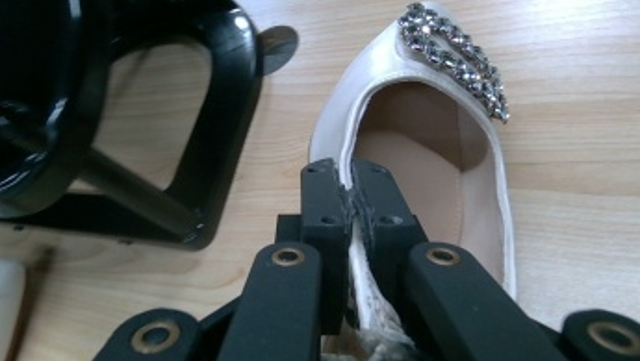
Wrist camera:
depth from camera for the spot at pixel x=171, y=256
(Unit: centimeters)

24.6 cm

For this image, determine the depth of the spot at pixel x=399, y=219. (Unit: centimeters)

8.2 cm

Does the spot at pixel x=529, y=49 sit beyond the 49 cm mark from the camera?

no

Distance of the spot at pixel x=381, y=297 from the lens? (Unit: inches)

3.2 in

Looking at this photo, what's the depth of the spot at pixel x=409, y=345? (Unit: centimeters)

7.3 cm

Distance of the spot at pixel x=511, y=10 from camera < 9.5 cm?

no

